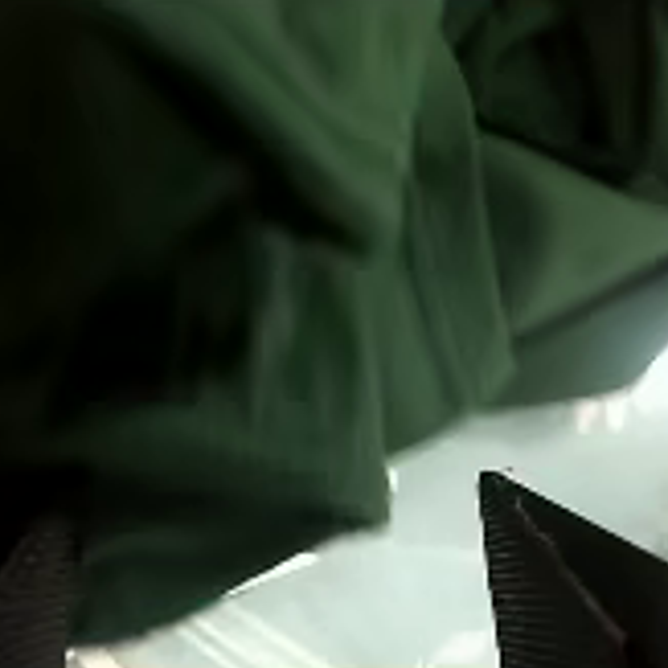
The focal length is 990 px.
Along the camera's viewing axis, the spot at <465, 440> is 28.9 cm out.
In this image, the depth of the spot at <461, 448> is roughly 28.9 cm.
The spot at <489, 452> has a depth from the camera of 29.8 cm.
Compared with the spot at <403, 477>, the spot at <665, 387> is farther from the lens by 9.6 cm.
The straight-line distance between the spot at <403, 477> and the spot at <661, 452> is 14.6 cm.
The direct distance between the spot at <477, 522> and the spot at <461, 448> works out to 2.6 cm.
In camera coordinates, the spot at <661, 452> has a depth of 37.6 cm.
